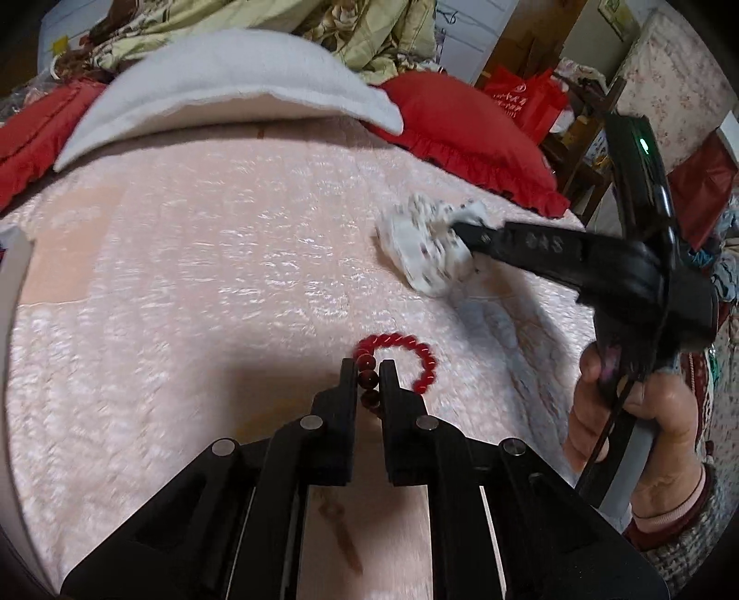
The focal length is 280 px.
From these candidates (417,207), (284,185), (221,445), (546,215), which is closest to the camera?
(221,445)

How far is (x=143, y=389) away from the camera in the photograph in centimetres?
11.9

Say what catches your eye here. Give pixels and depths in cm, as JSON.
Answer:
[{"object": "pink bedspread", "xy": [208, 259], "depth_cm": 17.6}]

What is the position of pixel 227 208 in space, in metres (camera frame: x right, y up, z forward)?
(-0.112, 0.076, 0.205)

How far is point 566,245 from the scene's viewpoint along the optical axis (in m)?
0.096

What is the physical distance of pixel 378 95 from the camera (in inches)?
10.75

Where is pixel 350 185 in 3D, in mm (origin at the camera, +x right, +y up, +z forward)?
(-15, 115, 265)

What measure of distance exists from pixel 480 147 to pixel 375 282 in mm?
299

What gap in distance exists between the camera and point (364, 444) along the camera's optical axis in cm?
14.4

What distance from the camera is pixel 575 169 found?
2.489 feet

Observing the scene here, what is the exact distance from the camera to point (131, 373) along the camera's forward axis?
120 millimetres

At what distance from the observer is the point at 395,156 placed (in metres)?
0.323

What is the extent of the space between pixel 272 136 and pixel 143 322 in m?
0.255

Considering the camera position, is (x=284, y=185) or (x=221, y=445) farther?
(x=284, y=185)

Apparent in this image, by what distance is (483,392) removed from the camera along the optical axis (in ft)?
0.598

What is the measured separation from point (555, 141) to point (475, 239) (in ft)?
3.475

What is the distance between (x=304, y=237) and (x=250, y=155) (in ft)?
0.434

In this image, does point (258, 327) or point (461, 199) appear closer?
point (258, 327)
